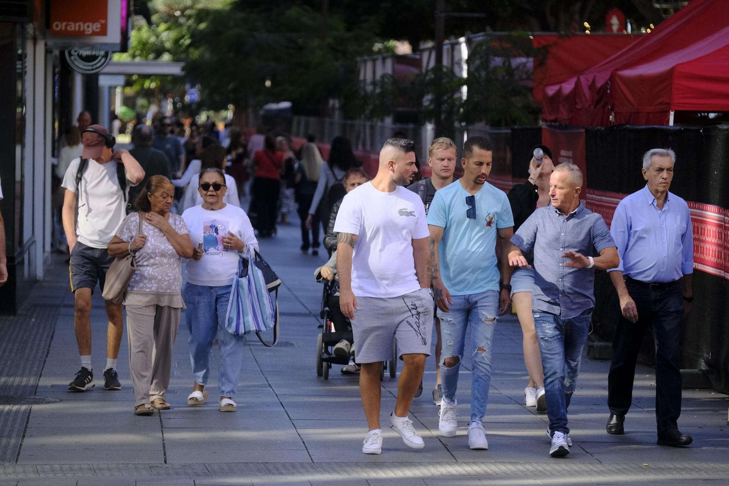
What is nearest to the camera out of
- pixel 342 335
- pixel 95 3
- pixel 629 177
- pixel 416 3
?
pixel 342 335

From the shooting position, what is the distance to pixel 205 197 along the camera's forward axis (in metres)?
14.6

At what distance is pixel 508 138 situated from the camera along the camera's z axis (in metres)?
29.7

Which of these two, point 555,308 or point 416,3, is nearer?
point 555,308

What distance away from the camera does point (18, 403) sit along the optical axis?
14.5m

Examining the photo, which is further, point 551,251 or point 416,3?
point 416,3

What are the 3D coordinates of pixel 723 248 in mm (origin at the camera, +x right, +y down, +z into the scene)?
(2674, 41, 16094)

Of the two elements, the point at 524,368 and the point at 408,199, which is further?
the point at 524,368

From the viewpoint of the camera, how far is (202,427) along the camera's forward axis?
536 inches

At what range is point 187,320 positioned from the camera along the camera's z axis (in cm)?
1495

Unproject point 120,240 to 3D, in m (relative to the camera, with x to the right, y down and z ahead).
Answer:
(-1.61, -0.02, 14.23)

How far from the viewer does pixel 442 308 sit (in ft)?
42.6

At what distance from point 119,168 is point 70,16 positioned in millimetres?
10193

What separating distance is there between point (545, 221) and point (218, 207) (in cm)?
281

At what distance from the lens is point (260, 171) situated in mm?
38000

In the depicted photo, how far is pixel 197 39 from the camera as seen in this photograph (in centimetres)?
6331

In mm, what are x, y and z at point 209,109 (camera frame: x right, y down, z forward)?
(-5722, -4910, 79500)

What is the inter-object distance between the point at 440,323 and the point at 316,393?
189cm

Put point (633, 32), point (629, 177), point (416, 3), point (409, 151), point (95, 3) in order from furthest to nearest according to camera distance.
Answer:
1. point (416, 3)
2. point (633, 32)
3. point (95, 3)
4. point (629, 177)
5. point (409, 151)

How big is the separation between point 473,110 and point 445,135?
2292 mm

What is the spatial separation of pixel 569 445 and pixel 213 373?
17.1 feet

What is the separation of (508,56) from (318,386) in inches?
658

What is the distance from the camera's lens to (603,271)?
21047mm
